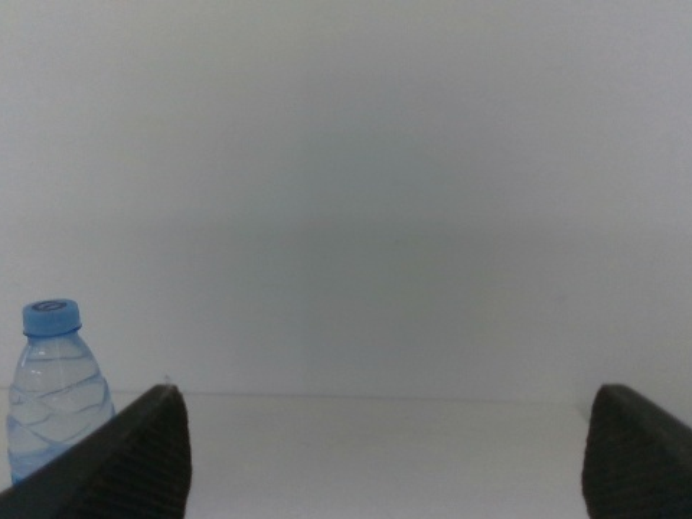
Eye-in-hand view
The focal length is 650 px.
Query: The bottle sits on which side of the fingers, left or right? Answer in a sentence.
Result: Aligning the TCP with the bottle requires a shift to the left.
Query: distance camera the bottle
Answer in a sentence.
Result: The camera's distance to the bottle comes out to 16 inches.
